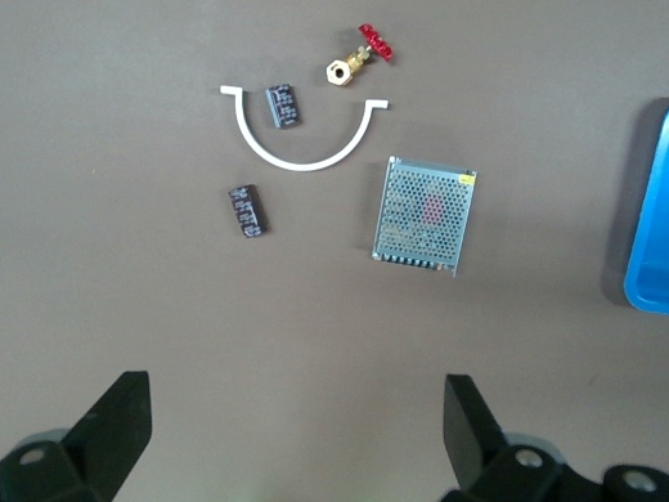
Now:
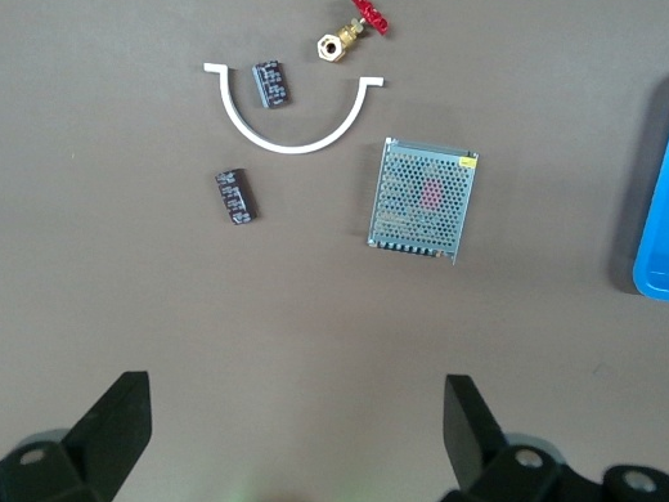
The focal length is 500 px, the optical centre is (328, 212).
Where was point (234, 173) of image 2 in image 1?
[247, 188]
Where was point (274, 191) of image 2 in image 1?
[284, 206]
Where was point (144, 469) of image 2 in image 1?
[152, 478]
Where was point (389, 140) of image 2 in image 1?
[392, 159]
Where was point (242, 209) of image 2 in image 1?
[253, 222]
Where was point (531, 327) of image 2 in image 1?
[529, 338]
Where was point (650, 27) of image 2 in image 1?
[634, 57]
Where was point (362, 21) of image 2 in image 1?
[368, 48]
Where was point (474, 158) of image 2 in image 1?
[472, 176]
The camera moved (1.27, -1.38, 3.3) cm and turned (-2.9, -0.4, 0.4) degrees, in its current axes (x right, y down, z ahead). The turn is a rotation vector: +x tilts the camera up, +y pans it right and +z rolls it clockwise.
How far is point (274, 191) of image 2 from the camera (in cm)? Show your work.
Match in image 1: (284, 206)
Lens distortion: small
Corrected for the turn = (284, 206) rotated by (2.9, 0.4, -0.4) degrees = (287, 181)
Disparity in x = 287 - 274 = 13 px
Pixels from centre = 287 - 328 = -41 px
Depth = (focal length * move right - pixels from centre * move ahead) / disparity = (500 * 1.27 - (-41) * 3.3) / 13 = (635 - (-135.3)) / 13 = 770.3 / 13 = 59.3 cm
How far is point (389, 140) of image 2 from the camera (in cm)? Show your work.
Match in image 1: (392, 159)
Lens distortion: small
Corrected for the turn = (392, 159) rotated by (2.9, 0.4, -0.4) degrees = (396, 133)
Disparity in x = 396 - 389 = 7 px, too small to triangulate
Estimated depth: about 57.5 cm
